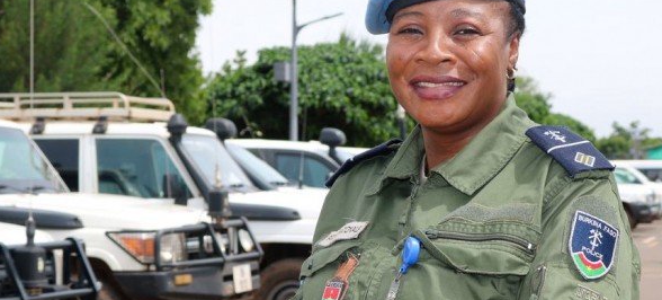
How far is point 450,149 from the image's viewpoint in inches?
87.0

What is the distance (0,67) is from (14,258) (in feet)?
37.0

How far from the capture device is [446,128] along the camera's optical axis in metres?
2.18

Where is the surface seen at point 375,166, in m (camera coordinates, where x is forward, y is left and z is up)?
(2.42, -0.09, -0.03)

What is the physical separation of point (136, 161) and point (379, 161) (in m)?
7.97

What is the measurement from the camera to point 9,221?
8.01m

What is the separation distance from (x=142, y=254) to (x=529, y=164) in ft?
21.6

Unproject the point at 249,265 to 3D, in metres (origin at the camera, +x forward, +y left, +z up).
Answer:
(9.12, 0.59, -0.84)

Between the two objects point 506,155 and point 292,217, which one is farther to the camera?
point 292,217

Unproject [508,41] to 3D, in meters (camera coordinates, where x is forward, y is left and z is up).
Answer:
(2.16, -0.31, 0.19)

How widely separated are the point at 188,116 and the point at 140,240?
19.2m

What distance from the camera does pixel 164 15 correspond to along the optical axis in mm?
25850

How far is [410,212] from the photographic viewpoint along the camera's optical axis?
210 cm

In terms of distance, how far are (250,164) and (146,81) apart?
13.1 meters

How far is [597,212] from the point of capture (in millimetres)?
1876

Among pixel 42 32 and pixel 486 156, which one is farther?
pixel 42 32

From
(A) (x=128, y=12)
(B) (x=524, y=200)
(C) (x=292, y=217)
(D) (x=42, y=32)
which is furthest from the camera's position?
(A) (x=128, y=12)

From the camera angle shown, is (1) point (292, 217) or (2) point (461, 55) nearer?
(2) point (461, 55)

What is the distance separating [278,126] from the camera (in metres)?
32.2

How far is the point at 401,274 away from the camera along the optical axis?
78.0 inches

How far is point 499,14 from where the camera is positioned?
212 centimetres

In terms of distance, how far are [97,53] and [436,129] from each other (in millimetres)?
16921

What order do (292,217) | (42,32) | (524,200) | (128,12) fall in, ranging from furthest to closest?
1. (128,12)
2. (42,32)
3. (292,217)
4. (524,200)
